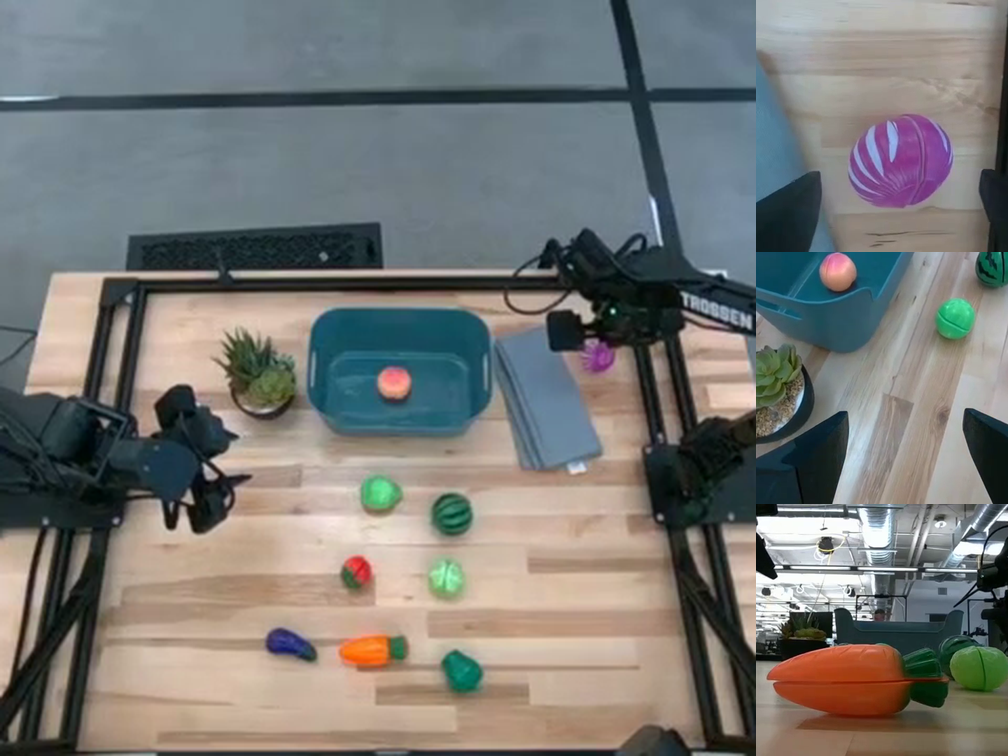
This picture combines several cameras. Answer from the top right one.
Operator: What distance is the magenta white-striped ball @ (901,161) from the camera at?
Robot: Approx. 123mm
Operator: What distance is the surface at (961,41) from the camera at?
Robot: Approx. 166mm
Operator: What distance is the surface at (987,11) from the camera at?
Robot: Approx. 165mm
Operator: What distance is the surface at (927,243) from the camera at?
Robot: Approx. 180mm
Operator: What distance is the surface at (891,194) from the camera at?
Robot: Approx. 129mm
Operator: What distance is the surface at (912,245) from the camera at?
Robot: Approx. 180mm
